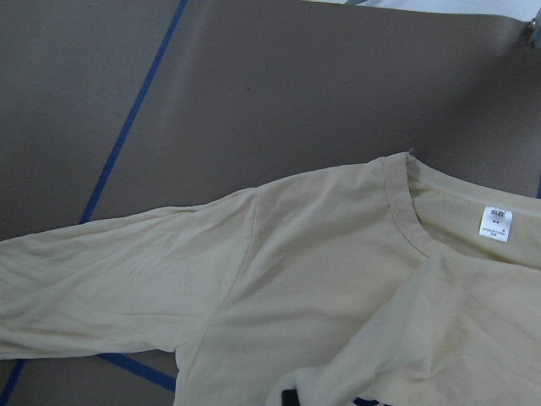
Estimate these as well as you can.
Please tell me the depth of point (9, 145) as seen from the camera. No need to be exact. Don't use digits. Forty-five centimetres.
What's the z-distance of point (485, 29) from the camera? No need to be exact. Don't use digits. Thirty-six centimetres.
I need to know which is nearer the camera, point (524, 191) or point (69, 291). Point (524, 191).
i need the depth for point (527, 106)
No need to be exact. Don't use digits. Thirty-three centimetres.
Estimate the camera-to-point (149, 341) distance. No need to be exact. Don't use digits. Thirty-four centimetres.
